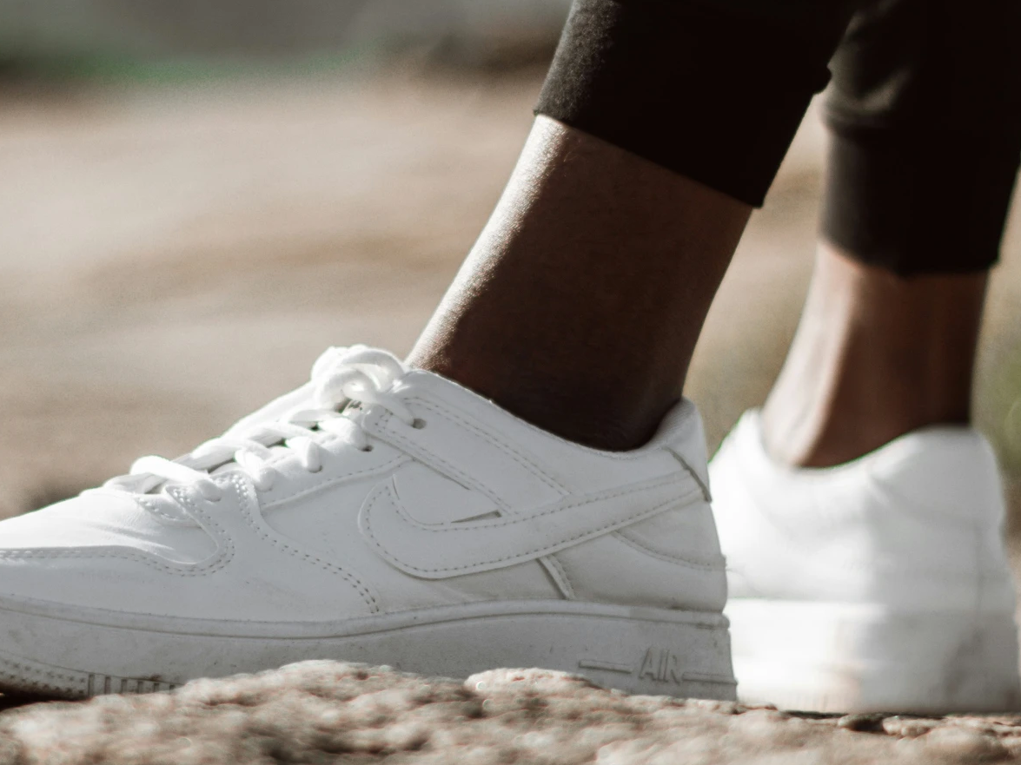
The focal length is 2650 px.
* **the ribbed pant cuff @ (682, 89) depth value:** 854 millimetres
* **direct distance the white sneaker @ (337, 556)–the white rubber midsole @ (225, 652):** 50 millimetres
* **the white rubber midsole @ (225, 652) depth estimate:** 854 millimetres
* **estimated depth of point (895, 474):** 1031 millimetres
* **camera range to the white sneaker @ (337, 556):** 872 millimetres
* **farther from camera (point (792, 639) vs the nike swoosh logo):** Point (792, 639)
